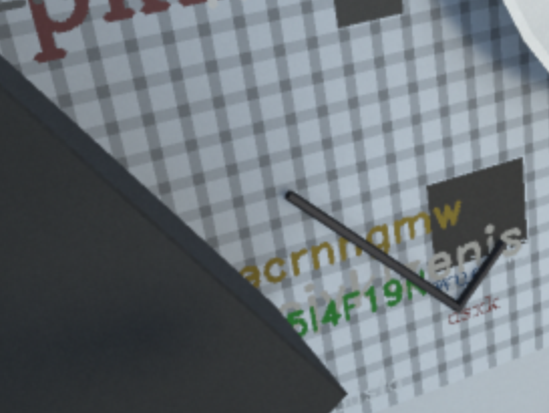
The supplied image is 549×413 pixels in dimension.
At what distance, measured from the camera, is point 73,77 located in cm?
18.7

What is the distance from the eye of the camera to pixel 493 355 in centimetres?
26.2

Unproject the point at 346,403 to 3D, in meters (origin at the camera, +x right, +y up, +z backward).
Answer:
(0.024, -0.064, -0.246)

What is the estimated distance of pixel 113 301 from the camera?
0.15 meters

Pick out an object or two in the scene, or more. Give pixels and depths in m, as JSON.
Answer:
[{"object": "hex key", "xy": [397, 264], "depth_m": 0.233}]

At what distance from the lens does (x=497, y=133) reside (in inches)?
9.27

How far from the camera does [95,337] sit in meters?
0.15

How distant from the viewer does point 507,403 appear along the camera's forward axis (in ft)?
0.89

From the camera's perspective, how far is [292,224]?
22.0 cm

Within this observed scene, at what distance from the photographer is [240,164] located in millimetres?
209
